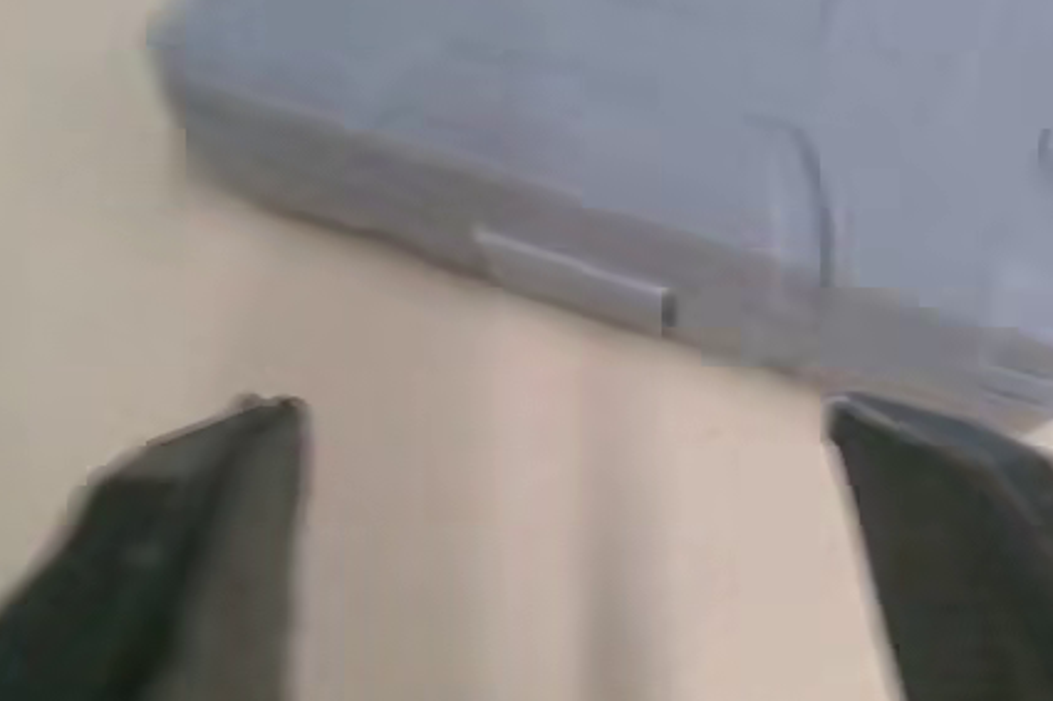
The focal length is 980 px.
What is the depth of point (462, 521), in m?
0.18
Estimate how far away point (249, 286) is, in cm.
20.7
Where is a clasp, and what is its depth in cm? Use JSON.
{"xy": [576, 281], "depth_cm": 18.6}
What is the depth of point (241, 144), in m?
0.20
